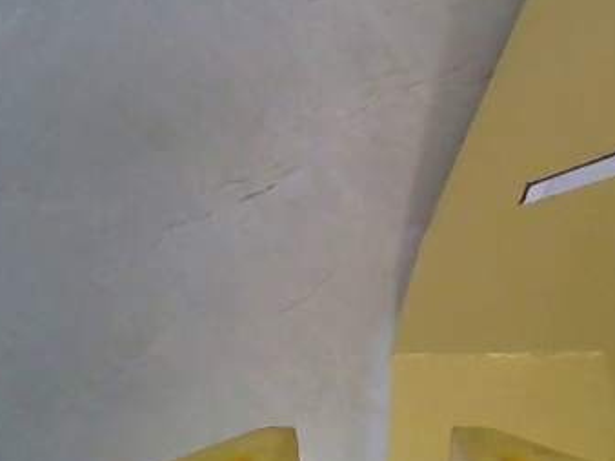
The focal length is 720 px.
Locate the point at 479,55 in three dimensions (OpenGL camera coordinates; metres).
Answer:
(0.049, 0.050, -0.198)

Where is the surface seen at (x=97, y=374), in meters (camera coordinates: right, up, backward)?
(-0.043, -0.030, -0.153)

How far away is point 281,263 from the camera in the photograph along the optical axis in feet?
0.555

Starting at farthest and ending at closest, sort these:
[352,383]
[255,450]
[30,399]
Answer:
[352,383]
[30,399]
[255,450]

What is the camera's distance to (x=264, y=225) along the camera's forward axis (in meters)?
0.170

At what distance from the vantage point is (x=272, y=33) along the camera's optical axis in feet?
0.591

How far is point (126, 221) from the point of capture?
161 millimetres

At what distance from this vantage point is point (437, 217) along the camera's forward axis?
0.587 ft

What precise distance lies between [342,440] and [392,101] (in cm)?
8.6

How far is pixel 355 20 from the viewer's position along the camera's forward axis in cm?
18.8

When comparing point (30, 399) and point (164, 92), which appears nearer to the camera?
point (30, 399)

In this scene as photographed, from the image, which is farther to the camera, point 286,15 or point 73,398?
point 286,15

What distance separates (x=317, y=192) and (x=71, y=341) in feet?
0.211

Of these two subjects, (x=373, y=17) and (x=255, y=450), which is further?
(x=373, y=17)

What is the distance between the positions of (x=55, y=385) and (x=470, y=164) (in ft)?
0.349

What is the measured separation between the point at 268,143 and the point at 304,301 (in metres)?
0.039

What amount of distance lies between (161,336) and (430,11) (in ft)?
0.371

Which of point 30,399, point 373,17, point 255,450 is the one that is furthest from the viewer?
point 373,17

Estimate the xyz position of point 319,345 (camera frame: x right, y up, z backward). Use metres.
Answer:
(0.003, -0.026, -0.168)

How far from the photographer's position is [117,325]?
0.512ft

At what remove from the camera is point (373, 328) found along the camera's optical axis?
17.3 centimetres

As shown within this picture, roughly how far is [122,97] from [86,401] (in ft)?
0.219

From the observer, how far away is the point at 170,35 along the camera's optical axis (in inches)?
6.78
